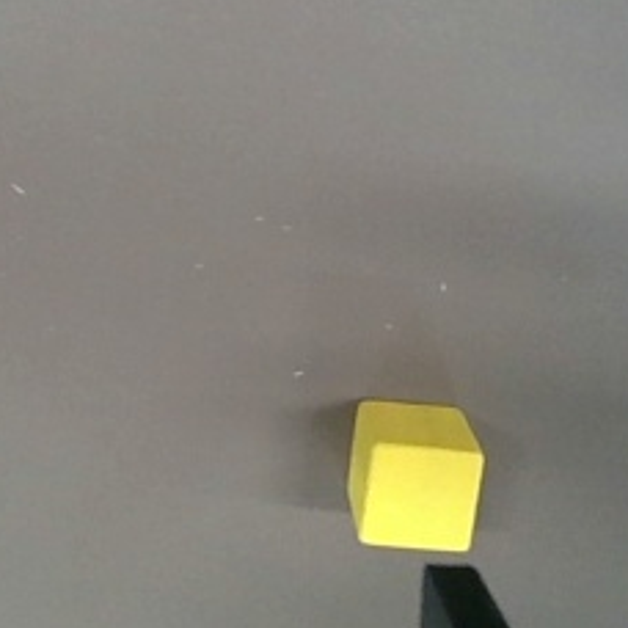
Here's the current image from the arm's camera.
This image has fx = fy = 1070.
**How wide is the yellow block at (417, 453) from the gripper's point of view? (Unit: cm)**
5.6 centimeters.

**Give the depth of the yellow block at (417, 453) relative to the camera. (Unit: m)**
0.460 meters.

